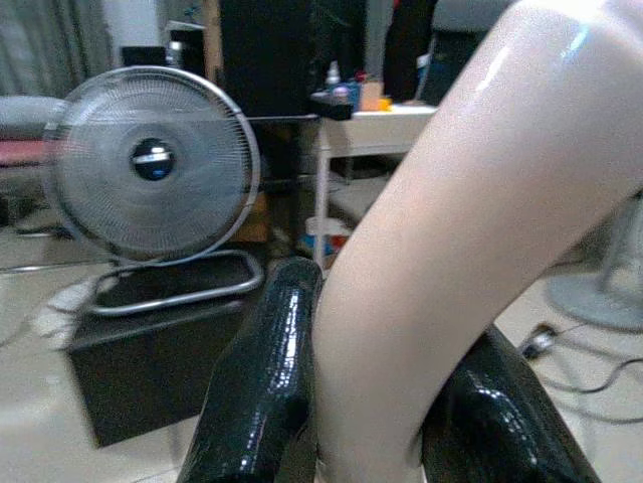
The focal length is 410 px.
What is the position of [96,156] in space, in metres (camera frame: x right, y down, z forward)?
(-0.466, -0.167, 0.843)

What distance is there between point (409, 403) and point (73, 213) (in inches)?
37.44

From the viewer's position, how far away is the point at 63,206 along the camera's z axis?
84.1 centimetres

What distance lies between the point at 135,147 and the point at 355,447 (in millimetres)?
903

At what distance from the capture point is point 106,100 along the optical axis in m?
0.847

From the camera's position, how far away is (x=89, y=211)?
85.3cm

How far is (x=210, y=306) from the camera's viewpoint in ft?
3.001

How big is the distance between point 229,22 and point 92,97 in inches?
14.06

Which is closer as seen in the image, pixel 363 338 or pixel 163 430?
pixel 363 338

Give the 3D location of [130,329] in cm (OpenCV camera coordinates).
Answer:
(-40.2, 19.4, 85.3)

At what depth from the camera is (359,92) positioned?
1230mm

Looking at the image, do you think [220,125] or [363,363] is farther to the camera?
[220,125]

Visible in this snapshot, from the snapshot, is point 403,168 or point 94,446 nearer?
point 403,168

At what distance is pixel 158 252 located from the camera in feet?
2.947

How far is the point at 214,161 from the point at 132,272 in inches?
13.73

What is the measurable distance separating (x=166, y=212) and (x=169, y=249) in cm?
8.1

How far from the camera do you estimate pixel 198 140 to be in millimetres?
892

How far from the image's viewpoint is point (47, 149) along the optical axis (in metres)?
0.826

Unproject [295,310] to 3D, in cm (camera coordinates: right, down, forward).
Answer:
(-0.4, 1.2, 6.6)

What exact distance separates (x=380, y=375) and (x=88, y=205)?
36.83 inches

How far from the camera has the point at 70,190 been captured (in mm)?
839
